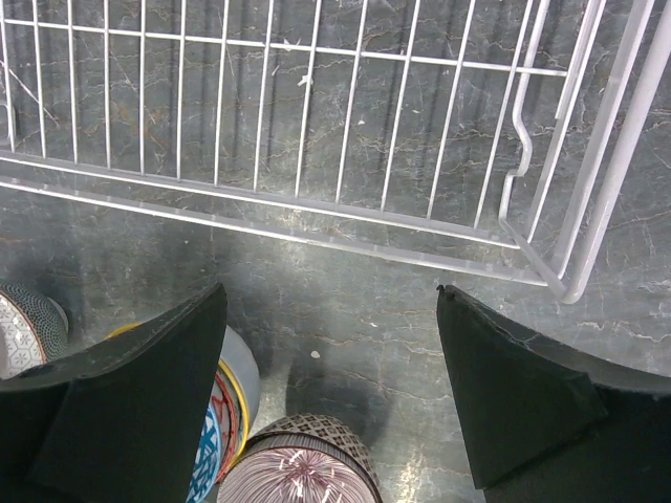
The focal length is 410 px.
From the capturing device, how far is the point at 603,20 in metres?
0.226

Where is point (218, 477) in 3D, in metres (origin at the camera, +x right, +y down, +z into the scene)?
(-0.071, 0.137, 0.247)

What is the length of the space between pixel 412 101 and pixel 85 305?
0.329m

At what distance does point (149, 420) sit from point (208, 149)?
248mm

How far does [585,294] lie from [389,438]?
18.3 cm

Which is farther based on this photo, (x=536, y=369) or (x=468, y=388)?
(x=468, y=388)

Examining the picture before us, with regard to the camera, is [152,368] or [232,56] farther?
[232,56]

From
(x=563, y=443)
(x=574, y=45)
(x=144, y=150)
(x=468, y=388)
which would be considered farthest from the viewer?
(x=144, y=150)

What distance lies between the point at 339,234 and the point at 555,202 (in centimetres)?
14.2

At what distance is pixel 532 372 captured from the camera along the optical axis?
7.8 cm

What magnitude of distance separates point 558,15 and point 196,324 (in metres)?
0.254

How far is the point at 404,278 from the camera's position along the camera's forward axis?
11.48 inches

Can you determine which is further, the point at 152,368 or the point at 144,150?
the point at 144,150

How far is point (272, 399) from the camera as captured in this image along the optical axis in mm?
347

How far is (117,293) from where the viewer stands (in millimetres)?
356

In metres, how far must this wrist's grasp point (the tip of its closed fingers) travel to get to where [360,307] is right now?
0.159

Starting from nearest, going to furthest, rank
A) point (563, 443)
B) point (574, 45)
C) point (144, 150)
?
point (563, 443) < point (574, 45) < point (144, 150)

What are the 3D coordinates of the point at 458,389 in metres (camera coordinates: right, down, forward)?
(0.037, 0.041, 0.124)

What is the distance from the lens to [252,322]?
0.331m

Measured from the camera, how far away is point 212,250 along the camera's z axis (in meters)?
0.322

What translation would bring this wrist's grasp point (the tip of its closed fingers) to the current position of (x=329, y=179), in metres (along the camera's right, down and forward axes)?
(-0.002, -0.068, 0.136)

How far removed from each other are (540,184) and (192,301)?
210mm

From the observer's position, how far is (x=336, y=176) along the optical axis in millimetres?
284

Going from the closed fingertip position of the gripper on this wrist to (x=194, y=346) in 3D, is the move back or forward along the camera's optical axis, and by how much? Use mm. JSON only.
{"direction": "back", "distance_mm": 35}

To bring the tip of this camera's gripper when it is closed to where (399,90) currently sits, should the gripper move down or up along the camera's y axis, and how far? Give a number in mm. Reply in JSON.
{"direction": "up", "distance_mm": 120}

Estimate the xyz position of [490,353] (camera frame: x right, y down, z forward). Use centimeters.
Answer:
(3.8, 2.4, 9.9)

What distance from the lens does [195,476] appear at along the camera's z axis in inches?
9.14
